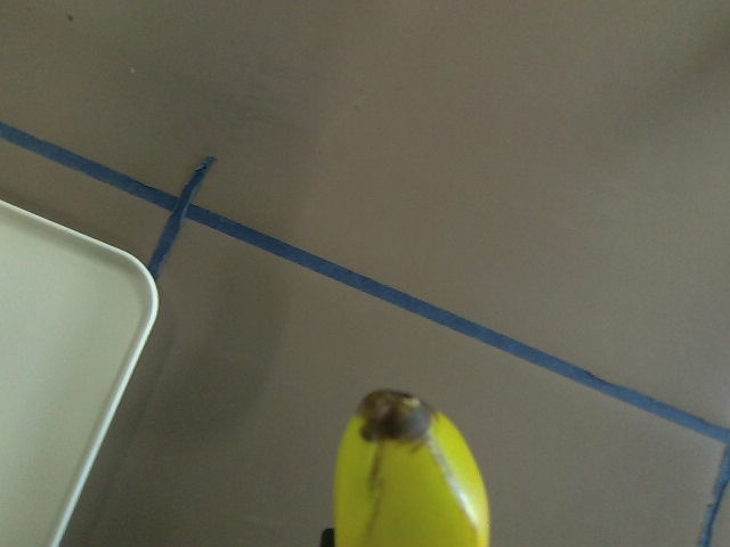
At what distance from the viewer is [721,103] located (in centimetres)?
38.6

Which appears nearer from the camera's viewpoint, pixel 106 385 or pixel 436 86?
pixel 106 385

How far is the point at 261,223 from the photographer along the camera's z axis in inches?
13.75

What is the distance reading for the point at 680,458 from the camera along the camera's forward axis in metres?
0.358

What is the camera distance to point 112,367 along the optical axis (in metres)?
0.330

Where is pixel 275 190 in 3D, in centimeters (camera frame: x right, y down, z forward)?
(-6.0, -5.7, 35.2)

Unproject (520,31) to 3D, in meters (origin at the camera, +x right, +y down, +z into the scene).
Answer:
(0.110, -0.175, 0.377)

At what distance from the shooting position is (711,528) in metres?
0.355

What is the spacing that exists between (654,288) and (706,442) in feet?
0.362

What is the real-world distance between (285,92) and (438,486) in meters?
0.290

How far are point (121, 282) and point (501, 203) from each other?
0.836 ft

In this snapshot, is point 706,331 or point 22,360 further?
point 706,331

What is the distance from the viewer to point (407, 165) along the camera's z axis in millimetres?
361

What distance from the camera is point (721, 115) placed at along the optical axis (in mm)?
385

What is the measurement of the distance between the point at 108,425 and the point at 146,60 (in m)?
0.238

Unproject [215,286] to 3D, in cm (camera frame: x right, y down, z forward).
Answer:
(-9.7, 0.7, 34.3)

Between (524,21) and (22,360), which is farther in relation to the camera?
(524,21)

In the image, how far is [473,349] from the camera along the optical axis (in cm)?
35.4

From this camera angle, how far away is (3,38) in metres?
0.345

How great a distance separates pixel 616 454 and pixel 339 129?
0.942 ft
